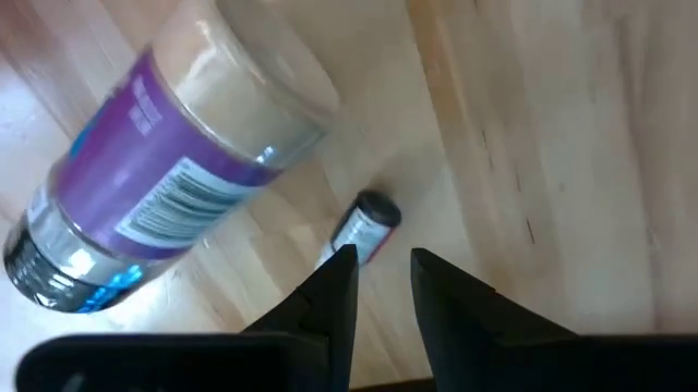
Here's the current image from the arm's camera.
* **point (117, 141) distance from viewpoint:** 3.2 in
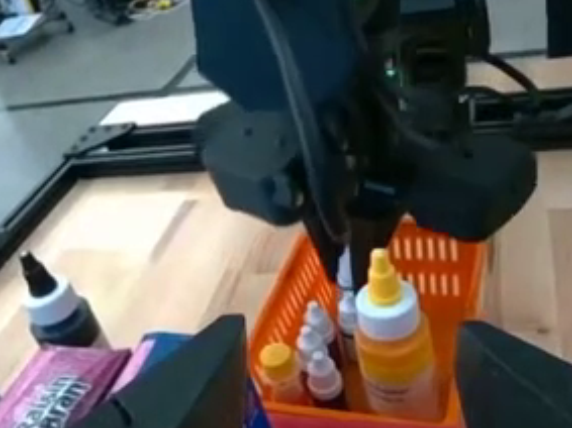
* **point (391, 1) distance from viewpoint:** 11.8 in
